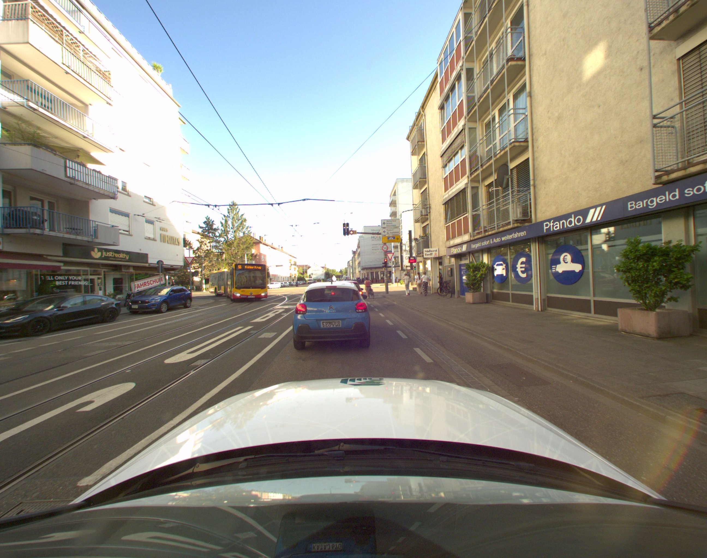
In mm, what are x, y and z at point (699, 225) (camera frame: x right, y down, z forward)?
(6637, -995, 5153)

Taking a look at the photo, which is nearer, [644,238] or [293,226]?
[644,238]

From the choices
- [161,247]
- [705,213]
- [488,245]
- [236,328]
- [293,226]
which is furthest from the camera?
[161,247]

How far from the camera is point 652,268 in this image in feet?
17.1

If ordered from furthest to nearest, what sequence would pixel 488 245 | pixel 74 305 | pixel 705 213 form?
pixel 74 305 > pixel 488 245 > pixel 705 213

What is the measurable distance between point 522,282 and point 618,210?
4.44 meters

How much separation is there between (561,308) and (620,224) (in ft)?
8.90

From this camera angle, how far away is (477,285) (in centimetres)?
1204

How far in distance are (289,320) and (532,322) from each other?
8.06 metres

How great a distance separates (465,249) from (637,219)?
6.72 metres

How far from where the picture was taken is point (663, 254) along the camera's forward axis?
5.08m

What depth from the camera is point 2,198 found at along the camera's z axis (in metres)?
11.6

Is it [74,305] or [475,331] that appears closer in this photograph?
[475,331]

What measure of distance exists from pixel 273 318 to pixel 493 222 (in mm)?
9628

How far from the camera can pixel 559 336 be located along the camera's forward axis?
561cm

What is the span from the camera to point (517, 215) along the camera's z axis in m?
9.36

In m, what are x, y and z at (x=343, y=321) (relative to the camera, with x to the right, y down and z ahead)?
(-0.30, 0.89, 5.46)

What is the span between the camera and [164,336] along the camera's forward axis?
7.79 m

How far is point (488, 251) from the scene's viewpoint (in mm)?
12072

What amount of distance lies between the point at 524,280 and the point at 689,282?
15.4ft

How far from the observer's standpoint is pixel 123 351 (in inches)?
244

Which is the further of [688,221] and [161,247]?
[161,247]

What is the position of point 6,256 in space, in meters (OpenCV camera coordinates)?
(-15.44, -0.91, 11.59)
